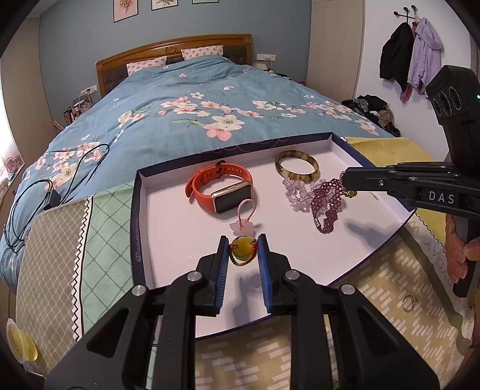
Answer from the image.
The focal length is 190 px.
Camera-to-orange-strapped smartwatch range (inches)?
about 7.0 inches
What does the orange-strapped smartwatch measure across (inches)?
about 2.6 inches
